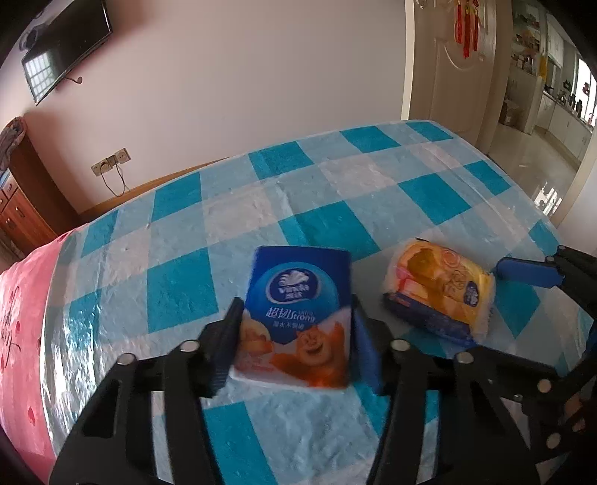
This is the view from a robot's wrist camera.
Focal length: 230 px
The span of the wipes pack seen at (295, 325) from edge to edge is 0.050 m.
